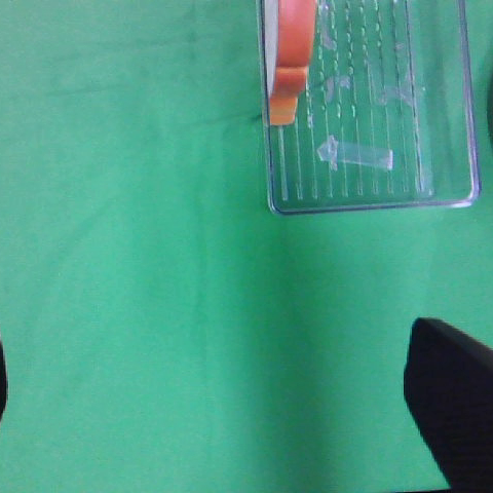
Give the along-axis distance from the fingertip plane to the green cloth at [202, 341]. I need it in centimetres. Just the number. 21.7
